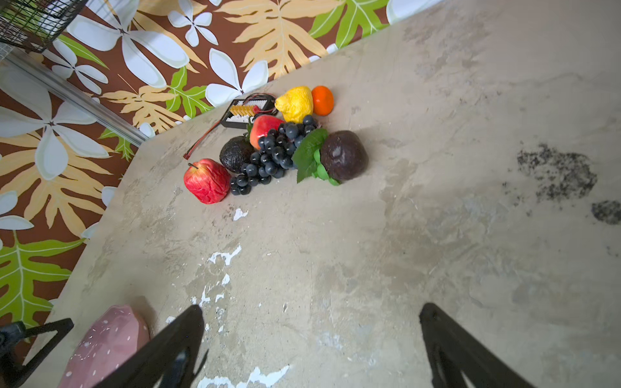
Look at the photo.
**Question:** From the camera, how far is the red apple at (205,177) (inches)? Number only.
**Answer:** 14

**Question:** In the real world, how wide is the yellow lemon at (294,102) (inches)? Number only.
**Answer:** 2

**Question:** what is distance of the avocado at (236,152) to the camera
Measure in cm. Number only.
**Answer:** 36

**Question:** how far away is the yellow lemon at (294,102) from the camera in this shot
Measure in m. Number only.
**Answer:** 0.32

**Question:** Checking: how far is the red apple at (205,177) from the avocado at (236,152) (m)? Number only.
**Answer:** 0.06

